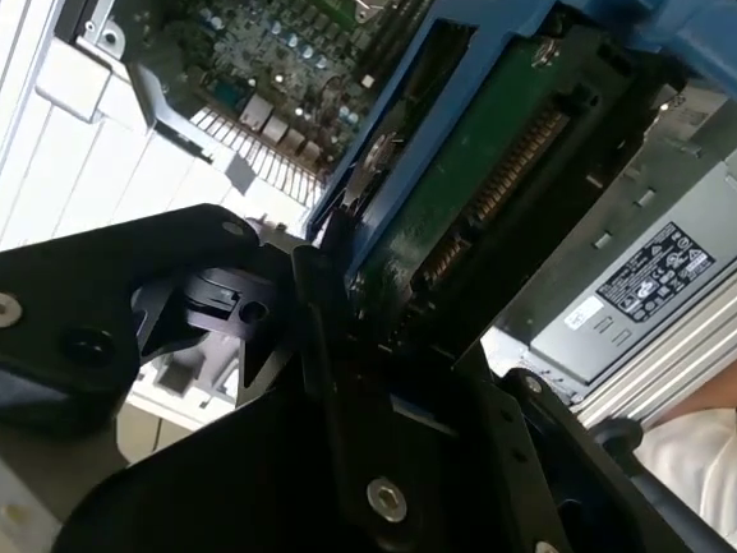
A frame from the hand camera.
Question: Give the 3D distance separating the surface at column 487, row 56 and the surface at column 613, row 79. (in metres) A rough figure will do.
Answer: 0.03 metres

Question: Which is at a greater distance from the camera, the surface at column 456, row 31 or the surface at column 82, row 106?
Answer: the surface at column 82, row 106

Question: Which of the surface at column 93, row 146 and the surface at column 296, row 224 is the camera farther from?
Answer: the surface at column 93, row 146

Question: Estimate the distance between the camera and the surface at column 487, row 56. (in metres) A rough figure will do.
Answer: 0.11 metres

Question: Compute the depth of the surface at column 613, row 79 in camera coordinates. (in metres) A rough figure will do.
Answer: 0.09 metres

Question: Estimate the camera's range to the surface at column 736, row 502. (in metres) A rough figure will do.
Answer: 0.74 metres

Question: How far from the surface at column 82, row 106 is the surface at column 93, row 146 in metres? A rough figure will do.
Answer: 0.20 metres

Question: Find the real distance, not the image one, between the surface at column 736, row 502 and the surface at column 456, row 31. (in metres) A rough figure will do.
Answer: 0.88 metres

